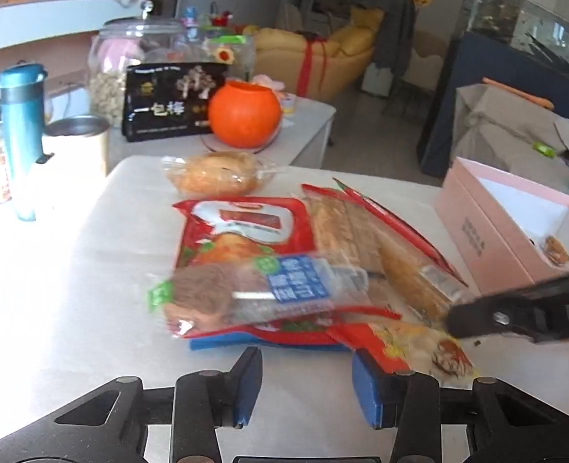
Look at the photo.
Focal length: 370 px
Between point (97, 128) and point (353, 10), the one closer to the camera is point (97, 128).
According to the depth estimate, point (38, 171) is 35.2 cm from the camera.
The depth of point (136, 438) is 7.2 cm.
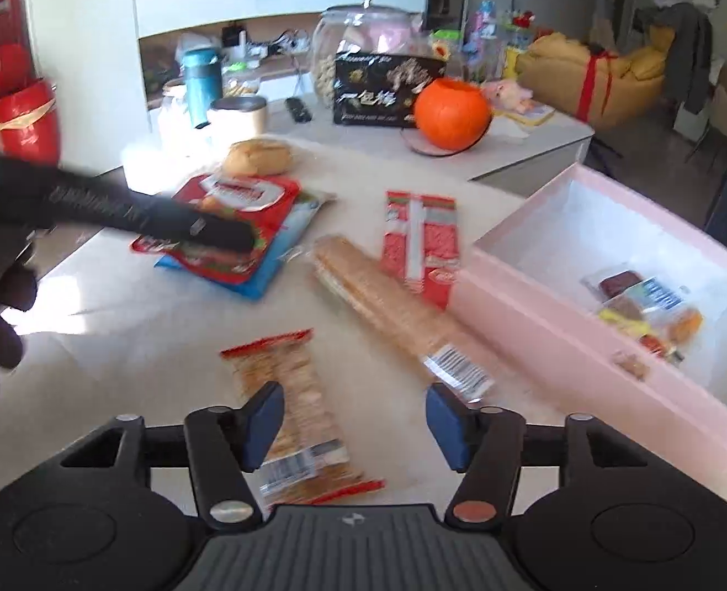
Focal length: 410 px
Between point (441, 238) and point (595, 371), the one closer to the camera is point (595, 371).
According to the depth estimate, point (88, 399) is 19.7 cm from the camera.
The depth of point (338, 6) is 78.6 cm.
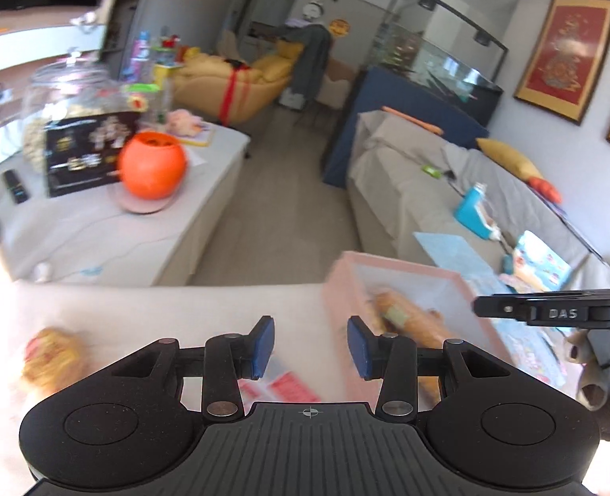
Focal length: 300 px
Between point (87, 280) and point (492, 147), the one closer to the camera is point (87, 280).
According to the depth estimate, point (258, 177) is 174.7 cm from the camera.
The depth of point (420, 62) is 161.7 cm.
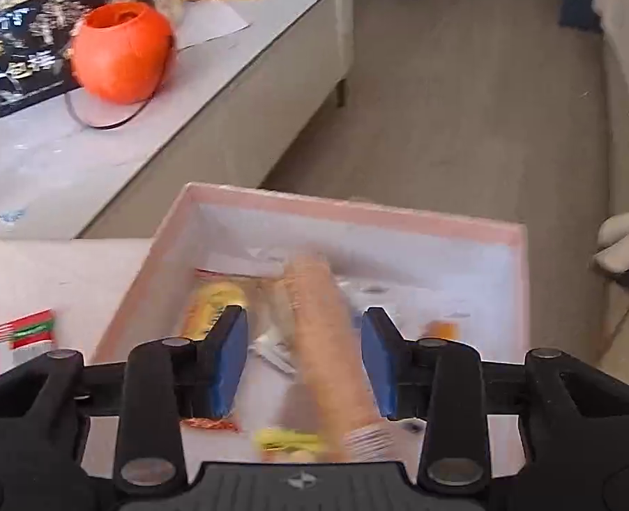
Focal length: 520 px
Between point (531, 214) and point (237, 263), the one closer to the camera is point (237, 263).
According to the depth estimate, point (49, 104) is 70.0 cm from the camera.
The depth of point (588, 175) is 111.0 cm.
